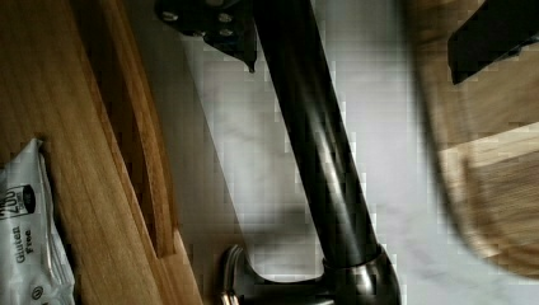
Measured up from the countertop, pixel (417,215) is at 0mm.
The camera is 226mm above the countertop.
